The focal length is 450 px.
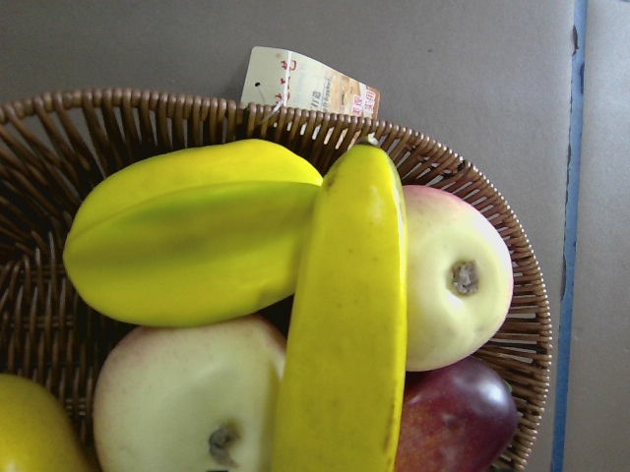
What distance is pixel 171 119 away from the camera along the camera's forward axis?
7.14 inches

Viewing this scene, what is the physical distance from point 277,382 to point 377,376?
4.2cm

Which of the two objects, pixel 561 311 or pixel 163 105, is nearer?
pixel 163 105

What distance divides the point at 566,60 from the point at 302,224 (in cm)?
23.4

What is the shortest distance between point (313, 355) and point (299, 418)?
20mm

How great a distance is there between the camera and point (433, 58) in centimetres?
26.0

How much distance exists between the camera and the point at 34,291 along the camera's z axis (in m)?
0.197

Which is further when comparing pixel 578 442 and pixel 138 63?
pixel 578 442

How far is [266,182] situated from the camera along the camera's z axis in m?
0.162

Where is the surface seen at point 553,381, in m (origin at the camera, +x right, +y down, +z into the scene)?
(0.155, 0.096, 0.297)

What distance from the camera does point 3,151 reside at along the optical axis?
167mm

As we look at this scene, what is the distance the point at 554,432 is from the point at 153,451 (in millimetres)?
266

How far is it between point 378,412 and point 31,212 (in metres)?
0.158

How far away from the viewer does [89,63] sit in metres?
0.207

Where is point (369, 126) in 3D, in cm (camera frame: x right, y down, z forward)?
(2.3, -4.8, 20.0)

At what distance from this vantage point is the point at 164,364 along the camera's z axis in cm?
15.4

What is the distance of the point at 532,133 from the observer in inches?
11.17

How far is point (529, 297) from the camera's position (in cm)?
23.9

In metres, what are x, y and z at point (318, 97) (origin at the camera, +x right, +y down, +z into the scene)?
(0.001, -0.069, 0.230)

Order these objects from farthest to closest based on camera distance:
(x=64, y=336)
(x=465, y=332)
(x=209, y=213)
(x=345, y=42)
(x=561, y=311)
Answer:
(x=561, y=311) > (x=345, y=42) > (x=64, y=336) > (x=465, y=332) > (x=209, y=213)

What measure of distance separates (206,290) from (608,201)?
0.920 ft

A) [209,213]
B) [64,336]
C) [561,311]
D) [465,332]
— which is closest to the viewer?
[209,213]

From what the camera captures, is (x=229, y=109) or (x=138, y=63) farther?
(x=138, y=63)
